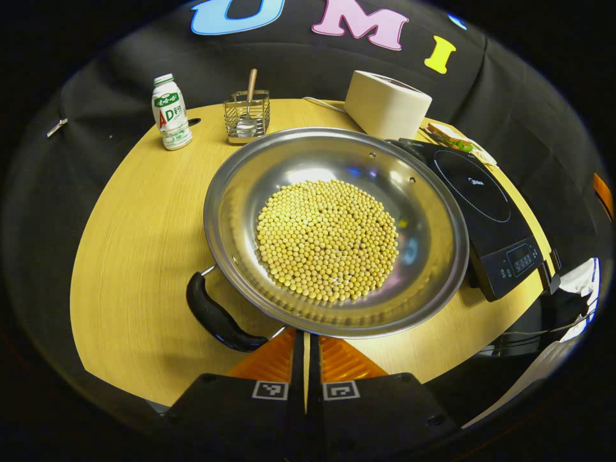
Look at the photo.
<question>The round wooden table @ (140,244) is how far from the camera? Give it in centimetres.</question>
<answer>21.2</answer>
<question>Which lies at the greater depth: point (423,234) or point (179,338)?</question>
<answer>point (423,234)</answer>
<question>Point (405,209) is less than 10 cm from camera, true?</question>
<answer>No</answer>
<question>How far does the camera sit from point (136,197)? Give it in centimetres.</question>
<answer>25.4</answer>
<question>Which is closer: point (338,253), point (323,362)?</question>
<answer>point (323,362)</answer>
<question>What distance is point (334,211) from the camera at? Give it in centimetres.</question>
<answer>23.8</answer>
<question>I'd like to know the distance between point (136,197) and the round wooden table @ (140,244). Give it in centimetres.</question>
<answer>11.0</answer>
